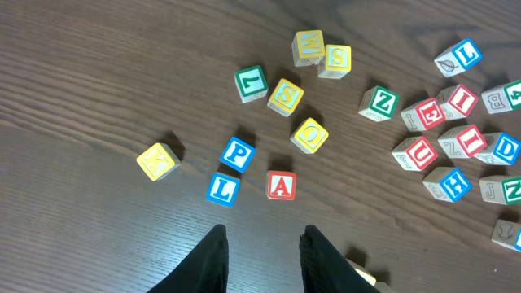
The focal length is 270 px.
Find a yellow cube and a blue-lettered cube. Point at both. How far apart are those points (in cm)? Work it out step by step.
Yellow cube: pixel (334, 67), depth ≈ 29.8 cm
Blue-lettered cube: pixel (239, 151), depth ≈ 28.5 cm
Difference across the image ≈ 14.2 cm
Depth difference = 29.8 - 28.5 = 1.3 cm
Distance = √(difference across the image² + depth difference²) = √(14.2² + 1.3²) = 14.3 cm
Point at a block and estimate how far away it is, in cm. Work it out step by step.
Pixel: (460, 57)
Opposite edges: (450, 47), (465, 70)
Span in pixels = √((465 - 450)² + (70 - 47)²) = 27 px
Real span ≈ 3.2 cm
Depth = focal length × real span / span in pixels = 270 × 3.2 / 27 = 32.0 cm
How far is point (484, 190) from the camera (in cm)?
33.3
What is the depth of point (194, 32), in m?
0.318
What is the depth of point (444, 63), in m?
0.331
